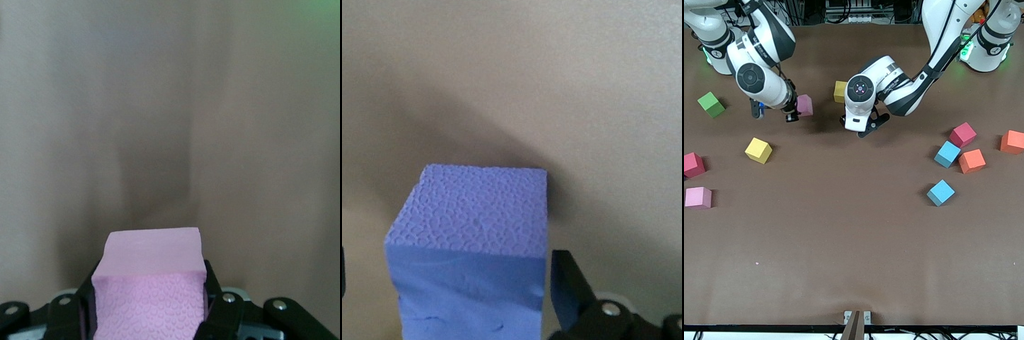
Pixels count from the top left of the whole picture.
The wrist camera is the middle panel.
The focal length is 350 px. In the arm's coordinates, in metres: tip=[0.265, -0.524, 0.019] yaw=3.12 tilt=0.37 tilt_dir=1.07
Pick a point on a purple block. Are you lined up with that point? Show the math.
Purple block: pixel (473, 227)
Spot straight below the gripper: (448, 267)
Error right in the picture ≈ 0.015 m
Error up in the picture ≈ 0.041 m
Picture right, in the arm's axes = (cos(yaw), sin(yaw)) = (cos(3.12), sin(3.12)) = (-1.000, 0.022)
Picture up, in the arm's axes = (-sin(yaw), cos(yaw)) = (-0.022, -1.000)
Move = error right × picture right + error up × picture up = 0.015 × (-1.000, 0.022) + 0.041 × (-0.022, -1.000) = (-0.016, -0.041) m
New position = tip + move = (0.265, -0.524) + (-0.016, -0.041) = (0.249, -0.565) m
Distance to move = √((-0.016)² + (-0.041)²) = 0.044 m
Lined up (within 0.02 m)? 0.044 ≥ 0.02, so no
